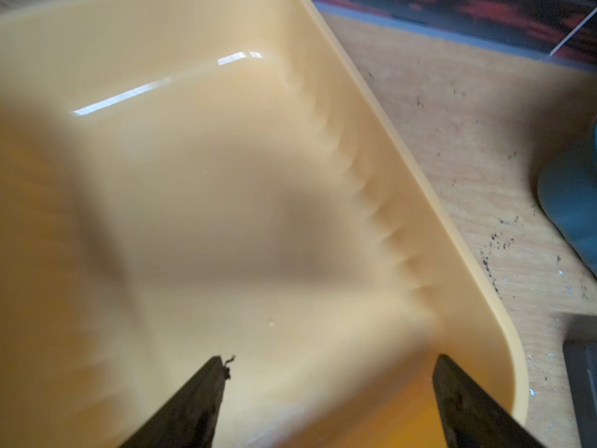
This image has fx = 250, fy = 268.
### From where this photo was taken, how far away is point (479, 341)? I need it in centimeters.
Around 13.3 cm.

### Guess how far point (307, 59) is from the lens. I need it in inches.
Around 7.6 in.

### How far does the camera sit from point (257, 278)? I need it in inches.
Around 7.7 in.

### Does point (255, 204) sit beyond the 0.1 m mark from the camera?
Yes.

